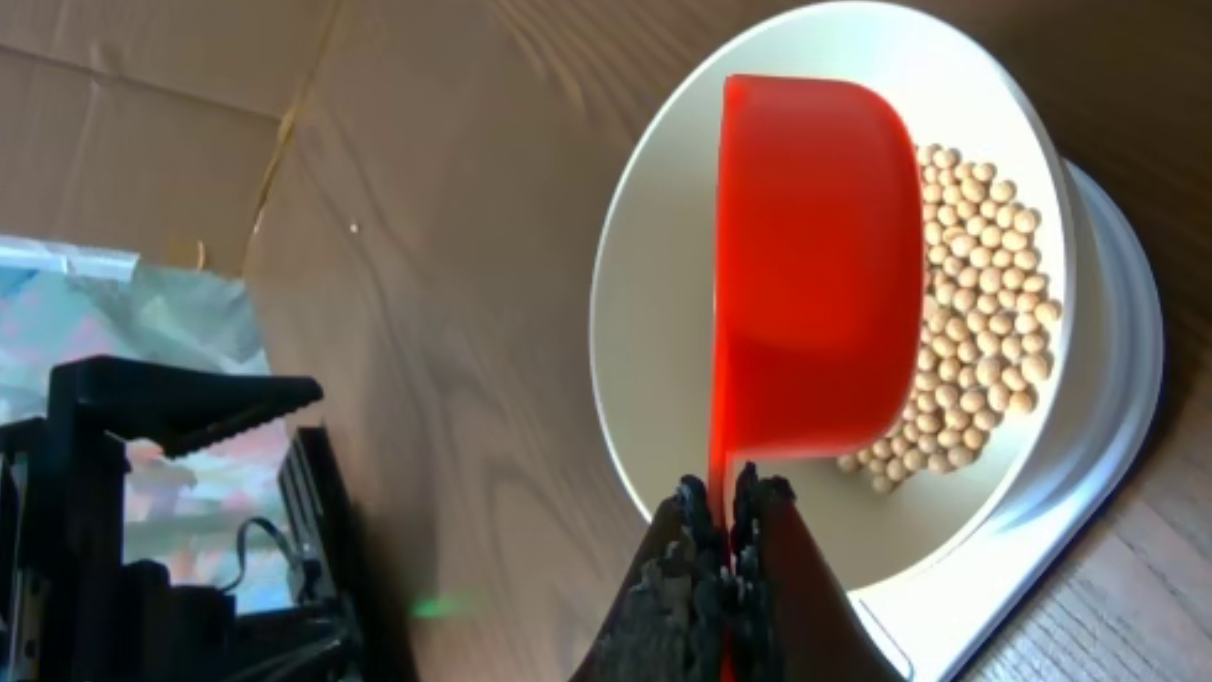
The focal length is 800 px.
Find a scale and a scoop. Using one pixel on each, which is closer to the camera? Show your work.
Scale: at (934, 611), depth ≈ 26.0 cm
Scoop: at (818, 171), depth ≈ 10.0 cm
Depths: 10.0 < 26.0
Answer: scoop
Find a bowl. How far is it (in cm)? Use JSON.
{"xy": [872, 43], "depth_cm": 23.1}
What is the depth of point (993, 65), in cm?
18.6
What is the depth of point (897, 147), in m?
0.106
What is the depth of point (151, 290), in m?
0.923
